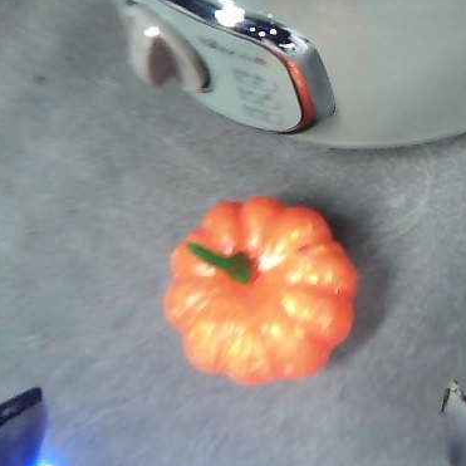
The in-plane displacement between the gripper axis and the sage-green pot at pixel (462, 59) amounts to 2.8 inches to the right and 3.0 inches up.
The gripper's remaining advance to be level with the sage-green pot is 3.4 inches.
